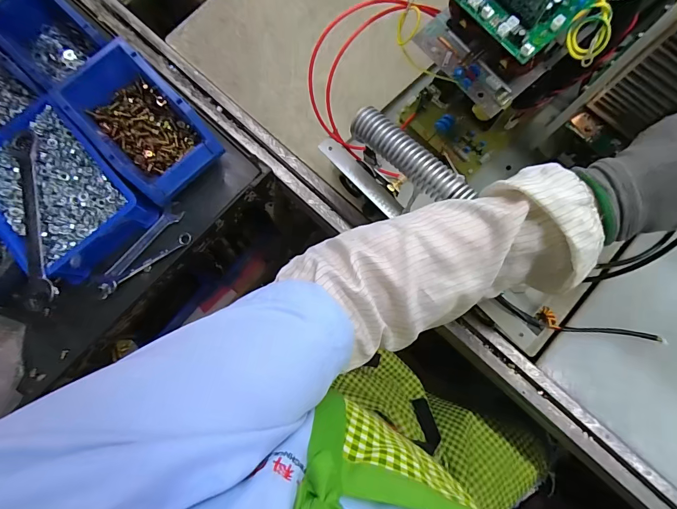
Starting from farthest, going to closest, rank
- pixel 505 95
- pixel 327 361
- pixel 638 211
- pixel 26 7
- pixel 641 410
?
1. pixel 26 7
2. pixel 641 410
3. pixel 505 95
4. pixel 638 211
5. pixel 327 361

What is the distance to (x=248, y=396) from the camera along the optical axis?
0.191 meters

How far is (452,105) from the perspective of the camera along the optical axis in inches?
18.68

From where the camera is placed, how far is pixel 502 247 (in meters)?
0.257

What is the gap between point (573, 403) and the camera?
440 millimetres

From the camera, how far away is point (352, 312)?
265 millimetres

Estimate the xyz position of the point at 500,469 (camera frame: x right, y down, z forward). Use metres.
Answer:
(0.249, 0.330, 0.549)

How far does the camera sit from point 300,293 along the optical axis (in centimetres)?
24.8

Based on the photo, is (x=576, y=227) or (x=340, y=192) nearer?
(x=576, y=227)

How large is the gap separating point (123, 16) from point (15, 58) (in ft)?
0.540

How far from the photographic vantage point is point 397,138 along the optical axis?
0.342 m

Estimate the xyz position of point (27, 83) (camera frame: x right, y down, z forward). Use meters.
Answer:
(-0.385, -0.212, 0.443)

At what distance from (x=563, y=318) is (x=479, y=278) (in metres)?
0.283

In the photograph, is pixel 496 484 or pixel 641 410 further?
pixel 496 484

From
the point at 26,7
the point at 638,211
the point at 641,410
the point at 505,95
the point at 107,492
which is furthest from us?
the point at 26,7

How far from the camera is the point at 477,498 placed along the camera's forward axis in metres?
0.525

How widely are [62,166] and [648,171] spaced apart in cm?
59.4

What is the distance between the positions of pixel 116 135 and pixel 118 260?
0.168 m

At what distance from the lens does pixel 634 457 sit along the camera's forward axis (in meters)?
0.432

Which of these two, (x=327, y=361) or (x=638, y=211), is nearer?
(x=327, y=361)

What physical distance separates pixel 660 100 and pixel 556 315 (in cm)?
25.9

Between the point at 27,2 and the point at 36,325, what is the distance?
0.451m

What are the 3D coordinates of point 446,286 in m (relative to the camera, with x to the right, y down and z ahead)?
(0.081, 0.024, 0.266)
